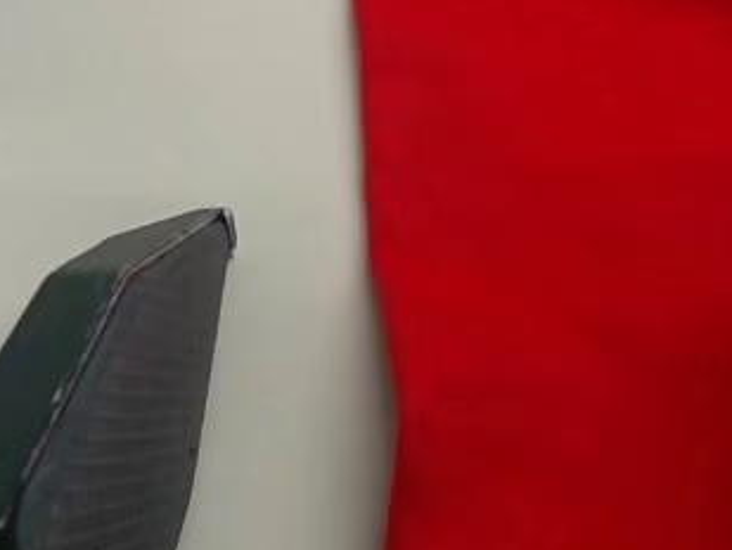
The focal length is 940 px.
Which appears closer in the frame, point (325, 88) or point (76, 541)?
point (76, 541)

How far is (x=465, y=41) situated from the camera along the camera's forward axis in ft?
0.392

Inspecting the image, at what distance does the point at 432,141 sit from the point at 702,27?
43 mm

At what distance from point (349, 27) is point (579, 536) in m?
0.071

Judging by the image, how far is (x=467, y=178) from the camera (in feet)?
0.361

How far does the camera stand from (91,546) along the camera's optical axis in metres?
0.068

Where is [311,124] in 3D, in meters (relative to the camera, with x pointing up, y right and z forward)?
(0.019, -0.007, 0.116)

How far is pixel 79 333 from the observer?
0.227 ft

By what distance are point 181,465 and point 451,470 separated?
26 mm

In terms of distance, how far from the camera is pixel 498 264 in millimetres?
105

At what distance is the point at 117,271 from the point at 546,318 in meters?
0.047

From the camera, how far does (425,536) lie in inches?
3.57

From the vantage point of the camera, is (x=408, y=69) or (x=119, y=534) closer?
(x=119, y=534)

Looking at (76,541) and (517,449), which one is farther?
(517,449)

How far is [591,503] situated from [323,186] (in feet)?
0.155

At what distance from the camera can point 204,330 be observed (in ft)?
0.284

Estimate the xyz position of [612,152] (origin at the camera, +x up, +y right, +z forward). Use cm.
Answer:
(1.5, 3.0, 11.1)

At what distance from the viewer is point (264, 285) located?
4.14 inches

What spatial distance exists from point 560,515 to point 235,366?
3.6 centimetres

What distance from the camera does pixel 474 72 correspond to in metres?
0.117

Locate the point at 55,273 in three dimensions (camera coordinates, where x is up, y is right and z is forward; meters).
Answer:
(0.000, -0.024, 0.075)
